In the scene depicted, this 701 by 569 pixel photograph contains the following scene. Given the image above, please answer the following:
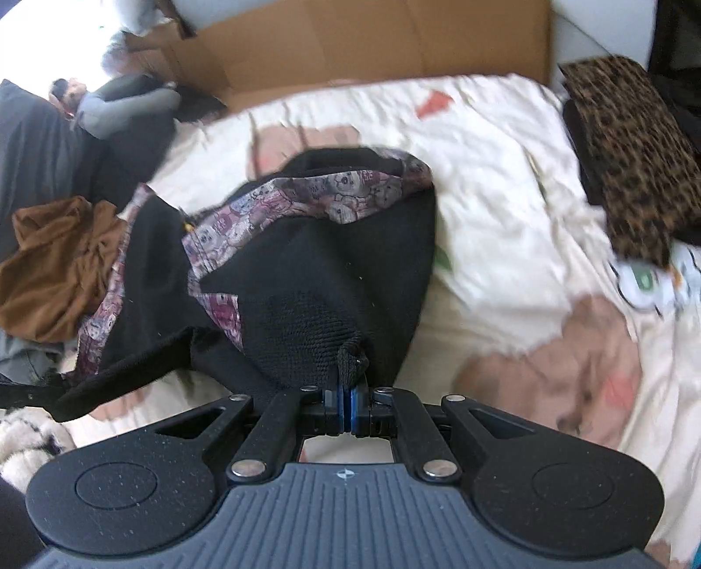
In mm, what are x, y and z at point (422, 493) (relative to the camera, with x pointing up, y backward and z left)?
(-34, -50, -13)

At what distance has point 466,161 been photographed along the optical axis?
1.234 ft

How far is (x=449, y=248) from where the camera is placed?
323mm

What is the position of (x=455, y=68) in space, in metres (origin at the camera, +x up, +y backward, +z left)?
(0.396, -0.441, -0.179)

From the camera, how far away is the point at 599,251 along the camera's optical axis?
277 mm

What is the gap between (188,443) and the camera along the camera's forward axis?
6.0 centimetres

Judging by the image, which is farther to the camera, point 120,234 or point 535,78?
point 120,234

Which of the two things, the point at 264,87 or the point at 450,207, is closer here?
the point at 450,207

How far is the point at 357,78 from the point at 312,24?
5.82 inches

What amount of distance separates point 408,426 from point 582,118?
44.5cm

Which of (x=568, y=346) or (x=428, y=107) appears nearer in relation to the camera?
(x=568, y=346)

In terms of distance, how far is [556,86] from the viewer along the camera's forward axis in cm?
37.7

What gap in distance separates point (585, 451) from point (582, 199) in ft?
1.209

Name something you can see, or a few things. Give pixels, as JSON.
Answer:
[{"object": "leopard-print cloth", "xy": [635, 145]}]

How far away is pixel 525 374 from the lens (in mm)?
257

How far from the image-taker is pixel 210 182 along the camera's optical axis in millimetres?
490

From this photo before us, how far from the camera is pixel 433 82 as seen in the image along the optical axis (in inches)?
18.24

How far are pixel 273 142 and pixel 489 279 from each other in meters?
0.408
